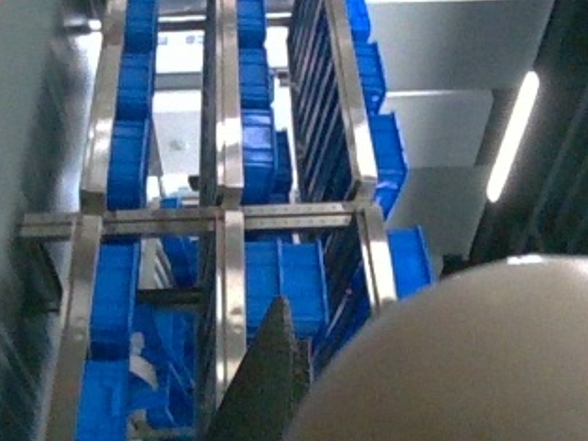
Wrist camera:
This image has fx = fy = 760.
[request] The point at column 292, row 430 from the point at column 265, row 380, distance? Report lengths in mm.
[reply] Approx. 15 millimetres
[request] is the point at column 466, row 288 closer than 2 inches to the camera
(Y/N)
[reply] N
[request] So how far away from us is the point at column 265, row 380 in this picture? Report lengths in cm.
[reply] Approx. 10.1 centimetres
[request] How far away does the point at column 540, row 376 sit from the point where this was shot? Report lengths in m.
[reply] Approx. 0.075 metres
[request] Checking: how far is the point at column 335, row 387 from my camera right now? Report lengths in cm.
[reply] Approx. 8.5 centimetres
